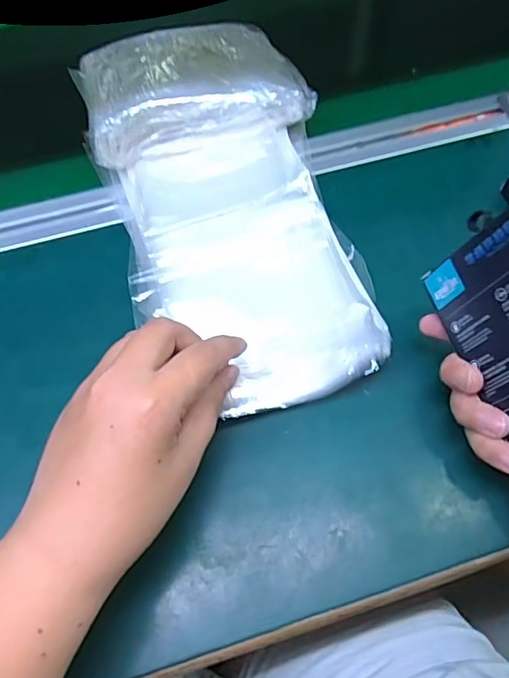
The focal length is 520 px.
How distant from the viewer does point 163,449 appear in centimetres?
22.4

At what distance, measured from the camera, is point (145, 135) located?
0.390 meters

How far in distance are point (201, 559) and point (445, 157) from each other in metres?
0.356

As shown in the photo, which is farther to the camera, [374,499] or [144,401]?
[374,499]

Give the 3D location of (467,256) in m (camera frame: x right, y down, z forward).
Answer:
(0.118, -0.046, 0.287)

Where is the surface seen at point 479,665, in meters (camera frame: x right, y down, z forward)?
(0.164, 0.238, 0.377)

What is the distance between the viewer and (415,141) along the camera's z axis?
437 millimetres

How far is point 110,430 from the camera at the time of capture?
0.709ft

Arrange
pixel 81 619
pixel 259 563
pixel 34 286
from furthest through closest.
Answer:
pixel 34 286, pixel 259 563, pixel 81 619

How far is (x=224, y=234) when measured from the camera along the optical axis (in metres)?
0.358

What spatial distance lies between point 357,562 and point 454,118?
0.385 meters

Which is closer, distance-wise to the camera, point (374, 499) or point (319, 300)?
point (374, 499)

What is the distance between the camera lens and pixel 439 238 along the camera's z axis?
0.382 meters

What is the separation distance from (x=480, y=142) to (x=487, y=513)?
303 millimetres

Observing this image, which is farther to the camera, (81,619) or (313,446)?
(313,446)

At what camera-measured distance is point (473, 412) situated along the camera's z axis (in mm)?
282

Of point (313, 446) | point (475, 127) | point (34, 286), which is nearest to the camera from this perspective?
point (313, 446)

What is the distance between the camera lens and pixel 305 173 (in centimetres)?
37.4

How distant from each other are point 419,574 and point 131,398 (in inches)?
7.30

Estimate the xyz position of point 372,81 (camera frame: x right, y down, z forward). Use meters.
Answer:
(0.185, -0.402, 0.807)

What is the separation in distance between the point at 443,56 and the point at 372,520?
2.361 ft

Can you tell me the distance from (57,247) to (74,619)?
0.265m

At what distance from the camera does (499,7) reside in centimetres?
67.1
